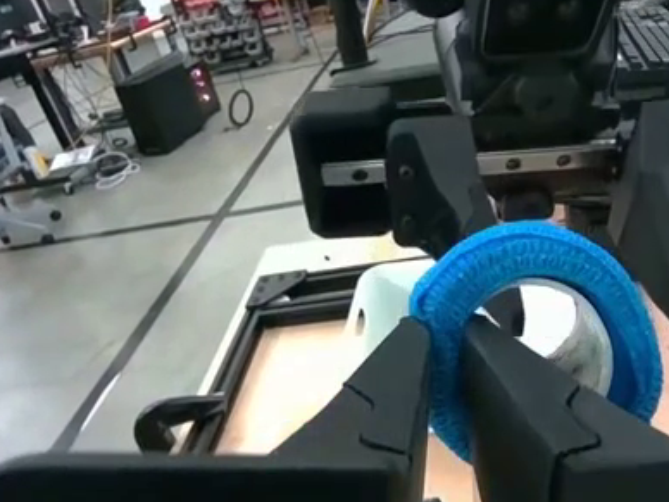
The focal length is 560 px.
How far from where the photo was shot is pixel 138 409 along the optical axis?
1.916 metres

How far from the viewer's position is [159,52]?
5338mm

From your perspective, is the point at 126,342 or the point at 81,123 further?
the point at 81,123

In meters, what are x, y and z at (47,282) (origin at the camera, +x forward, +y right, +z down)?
(2.936, -1.414, 0.152)

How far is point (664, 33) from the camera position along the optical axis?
862 mm

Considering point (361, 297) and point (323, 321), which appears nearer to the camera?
point (361, 297)

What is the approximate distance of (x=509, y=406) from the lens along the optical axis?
7.1 centimetres

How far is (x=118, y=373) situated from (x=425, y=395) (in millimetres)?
2237

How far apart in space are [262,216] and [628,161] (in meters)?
2.815

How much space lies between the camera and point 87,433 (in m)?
1.886

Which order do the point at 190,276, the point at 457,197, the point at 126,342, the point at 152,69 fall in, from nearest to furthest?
the point at 457,197
the point at 126,342
the point at 190,276
the point at 152,69

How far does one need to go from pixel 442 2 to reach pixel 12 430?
2.206 m

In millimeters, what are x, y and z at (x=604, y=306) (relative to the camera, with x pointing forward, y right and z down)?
(91, 46, 9)

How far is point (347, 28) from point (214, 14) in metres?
5.362

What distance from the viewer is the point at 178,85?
4.410m

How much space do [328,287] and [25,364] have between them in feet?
6.982

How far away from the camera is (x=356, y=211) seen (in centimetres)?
22.9

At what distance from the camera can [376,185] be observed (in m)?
0.222

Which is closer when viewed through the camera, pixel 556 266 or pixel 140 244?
pixel 556 266

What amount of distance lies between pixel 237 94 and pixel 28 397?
348.2cm

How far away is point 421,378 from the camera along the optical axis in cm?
7.7

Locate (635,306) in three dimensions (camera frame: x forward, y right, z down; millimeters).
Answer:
(91, 52, 9)

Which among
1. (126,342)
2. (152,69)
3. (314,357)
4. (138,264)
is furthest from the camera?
(152,69)
